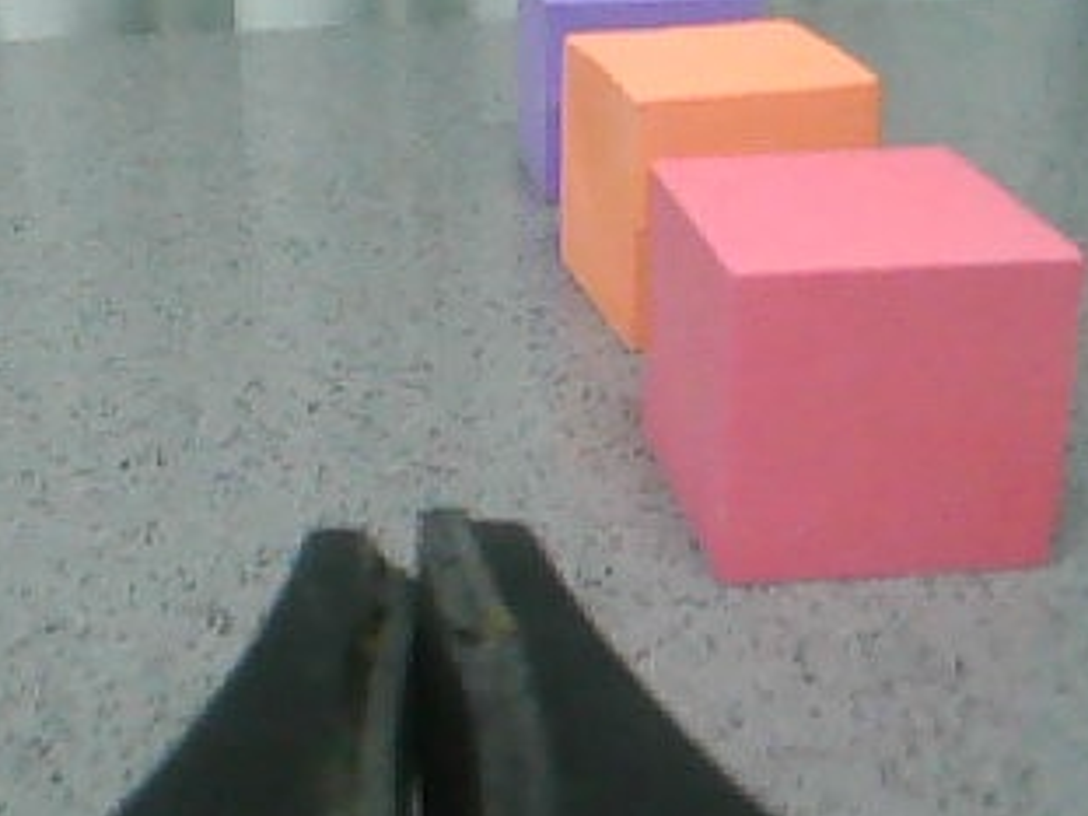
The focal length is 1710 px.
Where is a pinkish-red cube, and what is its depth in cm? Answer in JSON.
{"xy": [869, 309], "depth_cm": 28.3}
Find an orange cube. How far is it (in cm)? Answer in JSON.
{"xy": [711, 89], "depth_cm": 37.8}
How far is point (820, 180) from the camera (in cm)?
32.0
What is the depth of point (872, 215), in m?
0.303
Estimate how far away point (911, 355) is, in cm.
28.7
